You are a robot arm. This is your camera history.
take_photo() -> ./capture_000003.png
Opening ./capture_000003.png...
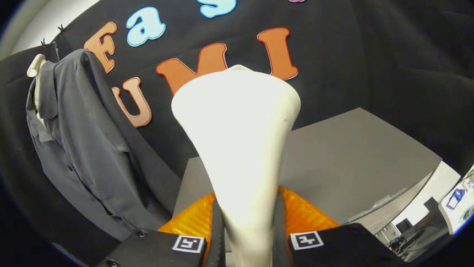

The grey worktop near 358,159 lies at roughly 337 mm from the camera.
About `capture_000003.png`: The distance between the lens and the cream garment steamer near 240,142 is 111 mm.
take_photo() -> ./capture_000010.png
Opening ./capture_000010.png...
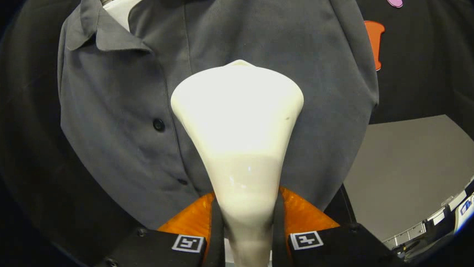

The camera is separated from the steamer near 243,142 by 110 mm.
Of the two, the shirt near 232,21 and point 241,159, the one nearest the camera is point 241,159.
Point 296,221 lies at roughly 89 mm from the camera.
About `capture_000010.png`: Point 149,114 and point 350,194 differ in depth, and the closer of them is point 149,114.
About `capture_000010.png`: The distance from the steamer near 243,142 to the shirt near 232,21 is 124 mm.
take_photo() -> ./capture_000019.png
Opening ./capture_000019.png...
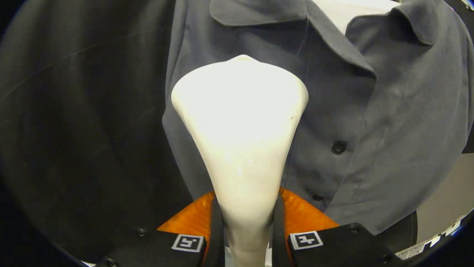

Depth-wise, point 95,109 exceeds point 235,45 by 345 mm.
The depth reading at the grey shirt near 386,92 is 114 mm.
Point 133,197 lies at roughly 688 mm from the camera.
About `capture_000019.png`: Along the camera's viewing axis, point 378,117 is 128 mm out.
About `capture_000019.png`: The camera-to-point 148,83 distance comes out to 711 mm.
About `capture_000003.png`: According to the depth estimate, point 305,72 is 933 mm from the camera.
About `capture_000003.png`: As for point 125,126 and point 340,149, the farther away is point 340,149.
